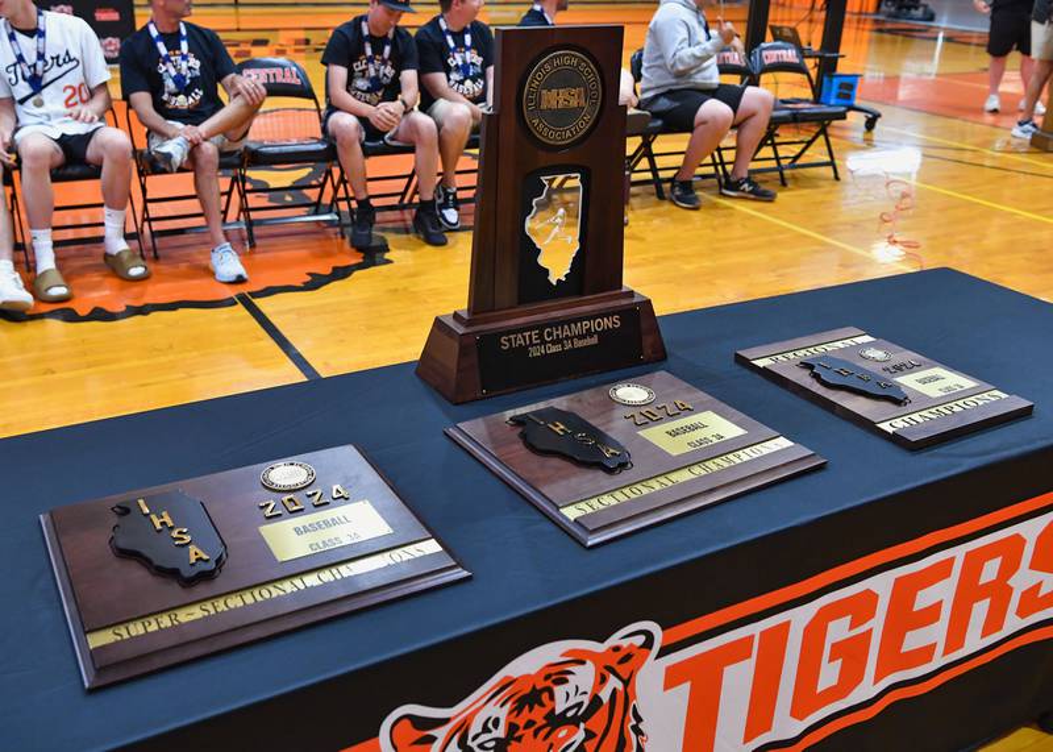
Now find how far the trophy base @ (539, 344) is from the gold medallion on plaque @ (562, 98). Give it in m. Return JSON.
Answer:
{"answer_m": 0.37}
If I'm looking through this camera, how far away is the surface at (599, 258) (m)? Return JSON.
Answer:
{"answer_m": 2.35}
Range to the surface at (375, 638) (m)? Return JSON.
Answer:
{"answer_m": 1.76}
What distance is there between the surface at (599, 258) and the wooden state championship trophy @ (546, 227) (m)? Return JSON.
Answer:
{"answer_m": 0.12}
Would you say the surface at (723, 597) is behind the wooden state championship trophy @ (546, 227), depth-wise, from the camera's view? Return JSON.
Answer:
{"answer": false}
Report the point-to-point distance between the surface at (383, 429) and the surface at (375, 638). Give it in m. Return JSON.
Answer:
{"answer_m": 0.49}
